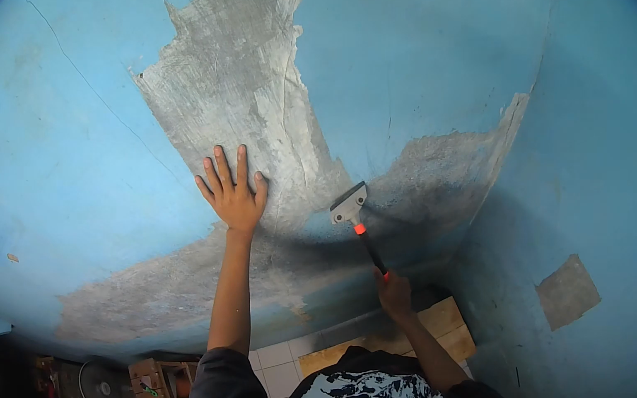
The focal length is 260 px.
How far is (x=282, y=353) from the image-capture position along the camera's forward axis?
1.80 meters

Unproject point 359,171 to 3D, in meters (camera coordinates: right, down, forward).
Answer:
(0.085, -0.058, 0.532)

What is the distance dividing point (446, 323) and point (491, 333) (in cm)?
30.4

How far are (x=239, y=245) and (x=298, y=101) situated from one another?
10.69 inches

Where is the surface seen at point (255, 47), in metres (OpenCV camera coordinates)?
(-0.078, -0.194, 0.274)

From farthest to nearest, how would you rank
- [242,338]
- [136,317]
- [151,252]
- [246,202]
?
[136,317], [151,252], [246,202], [242,338]

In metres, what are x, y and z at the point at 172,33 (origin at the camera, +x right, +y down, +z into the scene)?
(-0.171, -0.202, 0.218)

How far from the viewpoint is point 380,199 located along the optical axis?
641 mm

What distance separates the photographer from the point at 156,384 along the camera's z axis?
0.92 m

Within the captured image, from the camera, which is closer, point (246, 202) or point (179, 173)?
point (179, 173)

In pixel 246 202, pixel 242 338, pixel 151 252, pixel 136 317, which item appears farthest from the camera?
pixel 136 317

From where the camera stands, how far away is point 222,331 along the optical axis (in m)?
0.35

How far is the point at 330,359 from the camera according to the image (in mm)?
1273

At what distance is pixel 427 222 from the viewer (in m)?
0.86

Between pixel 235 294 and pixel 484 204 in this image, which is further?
pixel 484 204

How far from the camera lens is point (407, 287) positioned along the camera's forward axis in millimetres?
552

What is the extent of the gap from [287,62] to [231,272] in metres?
0.34

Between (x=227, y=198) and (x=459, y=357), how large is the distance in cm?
163.1

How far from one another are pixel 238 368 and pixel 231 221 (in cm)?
27.0

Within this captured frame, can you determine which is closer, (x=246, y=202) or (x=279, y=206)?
(x=246, y=202)

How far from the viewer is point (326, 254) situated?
79.2cm

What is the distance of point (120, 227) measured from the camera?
0.41m

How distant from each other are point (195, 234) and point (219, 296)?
18.4 centimetres
